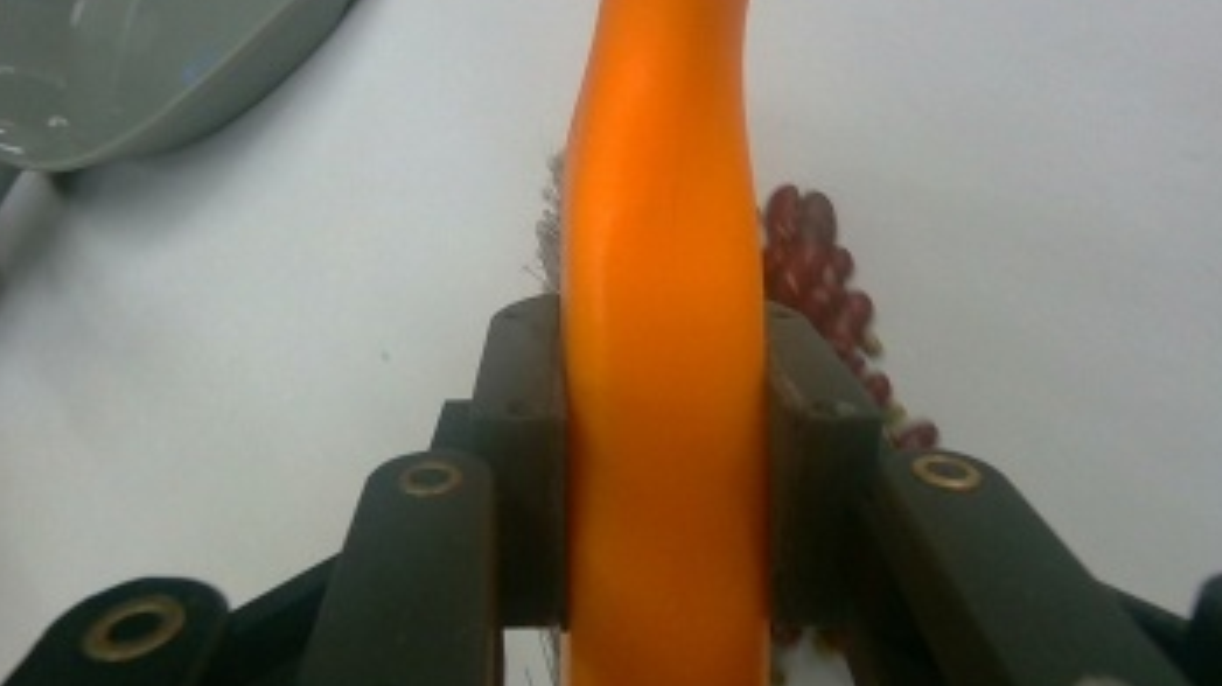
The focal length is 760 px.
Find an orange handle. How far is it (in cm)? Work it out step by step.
Position in the image: (663, 288)
Opposite edges: (568, 367), (761, 367)
Span in the image = 761 − 568 = 193 px
Real span ≈ 2.1 cm
Distance from the camera = focal length × real span ÷ span in the image = 760 × 2.1 ÷ 193 = 8.3 cm
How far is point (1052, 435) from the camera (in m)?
0.159
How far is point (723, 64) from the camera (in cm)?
8.7
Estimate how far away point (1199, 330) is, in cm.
15.3
